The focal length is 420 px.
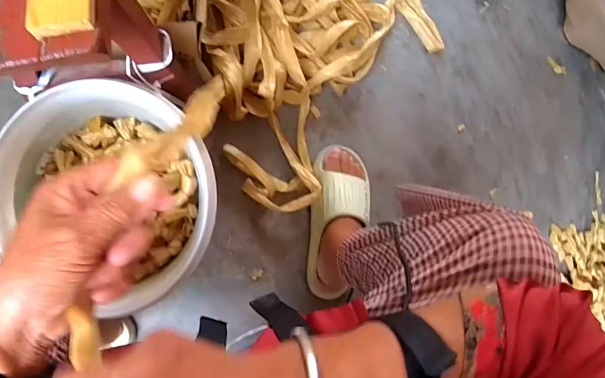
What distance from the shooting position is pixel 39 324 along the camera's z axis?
6.94 inches

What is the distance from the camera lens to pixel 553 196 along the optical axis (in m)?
0.882

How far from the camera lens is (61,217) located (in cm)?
18.9

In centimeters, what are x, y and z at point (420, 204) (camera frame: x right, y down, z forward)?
(16.2, 1.9, 54.9)

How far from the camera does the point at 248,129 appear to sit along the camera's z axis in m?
0.690

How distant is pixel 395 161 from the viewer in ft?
2.503

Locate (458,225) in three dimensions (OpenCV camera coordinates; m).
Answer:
(0.152, 0.033, 0.378)

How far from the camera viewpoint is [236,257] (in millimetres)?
683

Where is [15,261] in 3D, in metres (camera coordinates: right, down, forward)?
(-0.139, 0.036, 0.166)

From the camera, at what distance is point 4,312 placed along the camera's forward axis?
0.159m

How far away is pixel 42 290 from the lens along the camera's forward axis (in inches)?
6.61

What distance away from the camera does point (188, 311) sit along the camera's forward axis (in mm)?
648
